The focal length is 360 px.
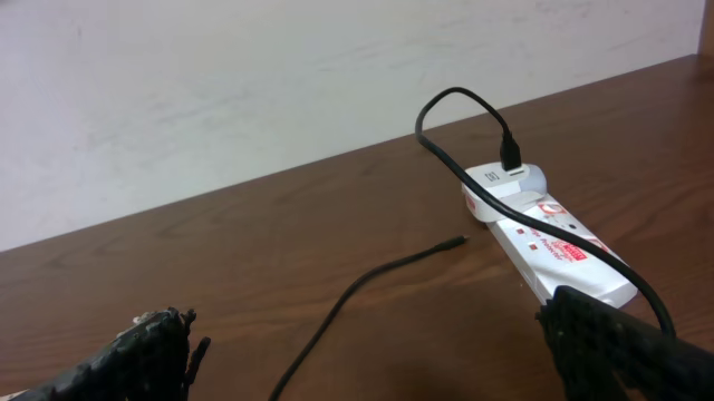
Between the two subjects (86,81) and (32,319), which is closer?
(32,319)

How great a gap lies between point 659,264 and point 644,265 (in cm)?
1.0

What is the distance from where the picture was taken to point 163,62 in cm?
52.8

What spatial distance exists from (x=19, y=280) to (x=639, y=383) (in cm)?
72.4

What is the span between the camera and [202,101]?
0.557 m

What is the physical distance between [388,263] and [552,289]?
0.479 feet

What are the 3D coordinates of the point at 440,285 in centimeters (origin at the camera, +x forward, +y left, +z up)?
(31.4, -7.5, -7.6)

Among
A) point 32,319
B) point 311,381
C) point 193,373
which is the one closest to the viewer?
point 311,381

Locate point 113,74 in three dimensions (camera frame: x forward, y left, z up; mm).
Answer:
(534, 358, 186)

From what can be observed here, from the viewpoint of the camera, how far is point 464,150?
0.502m

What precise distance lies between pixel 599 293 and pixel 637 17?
501 mm

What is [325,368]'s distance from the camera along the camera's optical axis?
277mm

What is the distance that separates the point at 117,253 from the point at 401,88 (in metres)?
0.487

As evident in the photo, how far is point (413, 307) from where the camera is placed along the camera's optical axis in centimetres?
30.2

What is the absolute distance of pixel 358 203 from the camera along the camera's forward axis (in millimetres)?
463

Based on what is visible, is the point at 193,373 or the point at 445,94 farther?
the point at 445,94

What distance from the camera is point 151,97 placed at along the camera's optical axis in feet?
1.814

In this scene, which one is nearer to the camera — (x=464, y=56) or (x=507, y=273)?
(x=507, y=273)

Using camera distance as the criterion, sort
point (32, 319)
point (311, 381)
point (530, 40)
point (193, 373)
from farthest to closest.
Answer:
point (530, 40) > point (32, 319) > point (193, 373) > point (311, 381)

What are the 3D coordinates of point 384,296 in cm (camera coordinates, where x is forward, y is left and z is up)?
(32.2, -2.7, -8.7)

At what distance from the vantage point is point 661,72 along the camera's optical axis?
54.7 cm

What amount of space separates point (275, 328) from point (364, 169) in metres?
0.278

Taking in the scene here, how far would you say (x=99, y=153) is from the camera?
597mm
